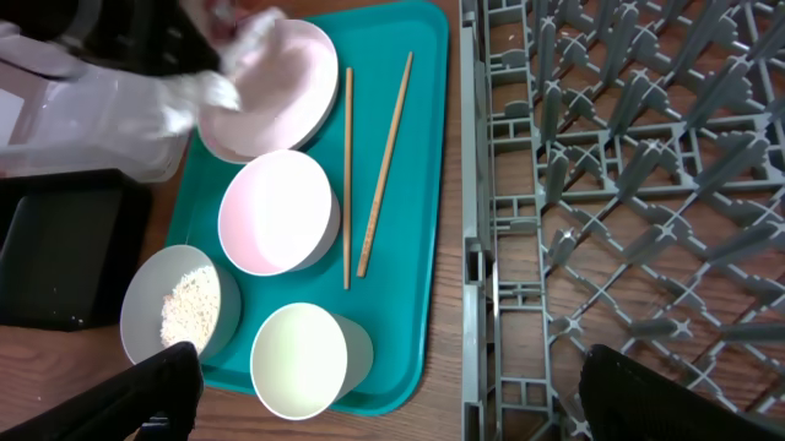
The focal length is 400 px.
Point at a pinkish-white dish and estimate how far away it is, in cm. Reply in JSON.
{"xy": [287, 77], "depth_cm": 46.4}
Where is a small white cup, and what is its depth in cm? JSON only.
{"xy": [312, 350], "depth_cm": 29.7}
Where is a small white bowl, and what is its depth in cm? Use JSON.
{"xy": [178, 259], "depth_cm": 40.3}
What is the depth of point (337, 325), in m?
0.275
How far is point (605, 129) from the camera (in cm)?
32.7
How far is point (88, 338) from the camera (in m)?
0.458
